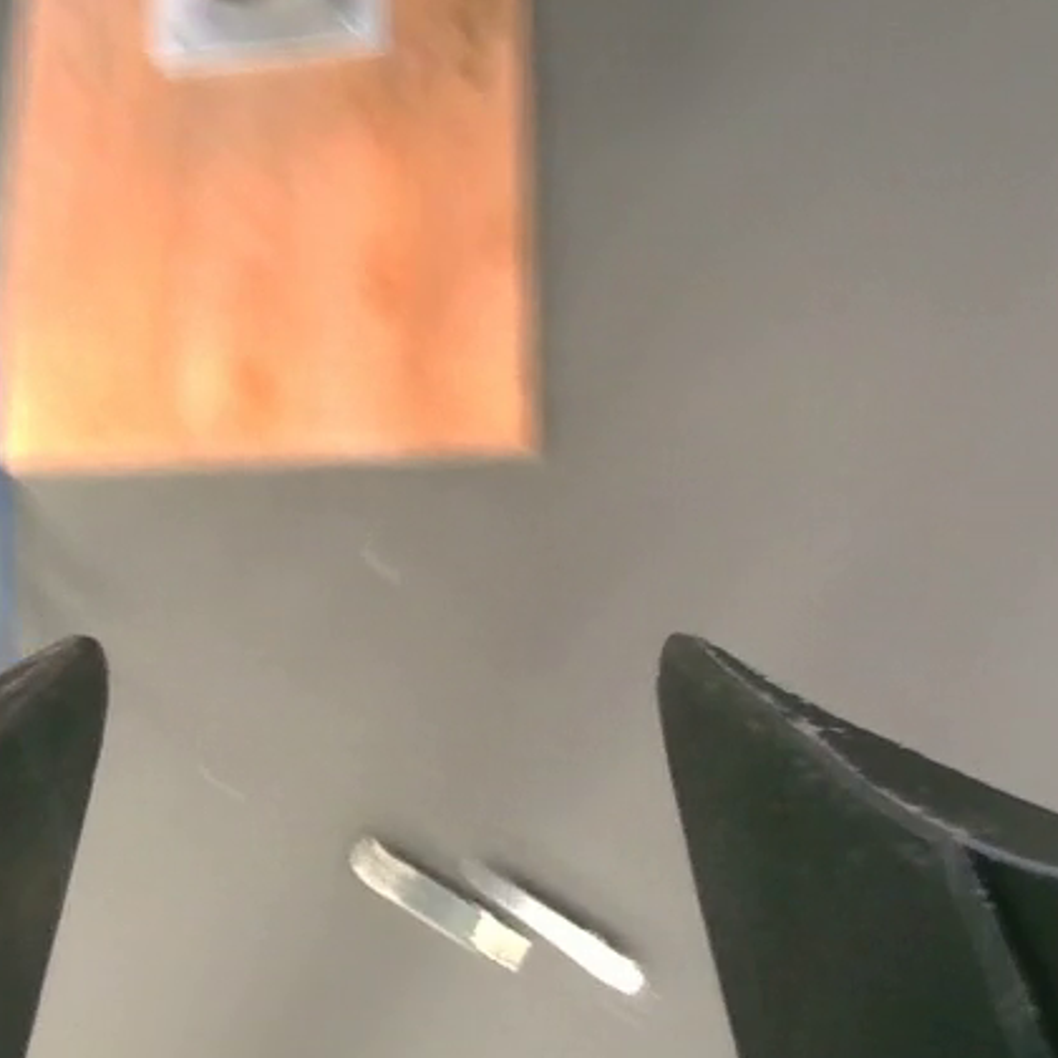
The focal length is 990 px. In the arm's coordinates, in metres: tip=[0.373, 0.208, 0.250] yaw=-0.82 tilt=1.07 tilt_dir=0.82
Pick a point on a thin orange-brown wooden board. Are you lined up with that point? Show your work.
Thin orange-brown wooden board: pixel (263, 265)
Where the gripper would land if it went straight down: (462, 695)
Gap right in the image ≈ -0.080 m
Gap up in the image ≈ 0.173 m
Image right, in the arm's axes = (cos(yaw), sin(yaw)) = (cos(-0.82), sin(-0.82)) = (0.682, -0.731)
Image up, in the arm's axes = (-sin(yaw), cos(yaw)) = (0.731, 0.682)
Move = gap right × image right + gap up × image up = -0.080 × (0.682, -0.731) + 0.173 × (0.731, 0.682) = (0.072, 0.176) m
New position = tip + move = (0.373, 0.208) + (0.072, 0.176) = (0.445, 0.384) m
Distance to move = √(0.072² + 0.176²) = 0.190 m
Lined up (within 0.02 m)? 0.190 ≥ 0.02, so no
